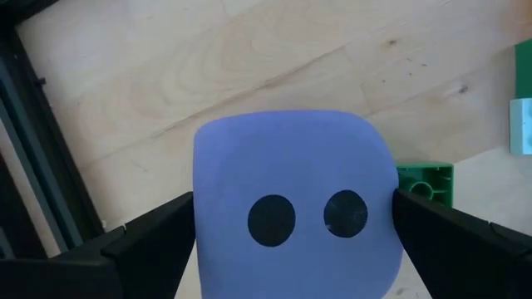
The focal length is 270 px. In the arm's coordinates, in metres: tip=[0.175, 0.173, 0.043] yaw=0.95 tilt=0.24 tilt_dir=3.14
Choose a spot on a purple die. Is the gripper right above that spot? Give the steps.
Purple die: pixel (295, 203)
Where the gripper would land: (293, 199)
Error right in the picture ≈ 0.002 m
Error up in the picture ≈ 0.003 m
Picture right, in the arm's axes = (cos(yaw), sin(yaw)) = (cos(0.95), sin(0.95)) = (0.582, 0.813)
Picture up, in the arm's axes = (-sin(yaw), cos(yaw)) = (-0.813, 0.582)
Move = error right × picture right + error up × picture up = 0.002 × (0.582, 0.813) + 0.003 × (-0.813, 0.582) = (-0.001, 0.003) m
Goal = tip + move = (0.175, 0.173) + (-0.001, 0.003) = (0.174, 0.176) m
Length of the move = √((-0.001)² + 0.003²) = 0.003 m
Lined up (within 0.02 m)? 0.003 < 0.02, so yes
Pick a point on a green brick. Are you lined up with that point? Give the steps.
Green brick: pixel (426, 184)
Where the gripper would land: (293, 199)
Error right in the picture ≈ 0.061 m
Error up in the picture ≈ 0.001 m
Picture right, in the arm's axes = (cos(yaw), sin(yaw)) = (cos(0.95), sin(0.95)) = (0.582, 0.813)
Picture up, in the arm's axes = (-sin(yaw), cos(yaw)) = (-0.813, 0.582)
Move = error right × picture right + error up × picture up = 0.061 × (0.582, 0.813) + 0.001 × (-0.813, 0.582) = (0.035, 0.050) m
Goal = tip + move = (0.175, 0.173) + (0.035, 0.050) = (0.210, 0.223) m
Length of the move = √(0.035² + 0.050²) = 0.061 m
Lined up (within 0.02 m)? 0.061 ≥ 0.02, so no
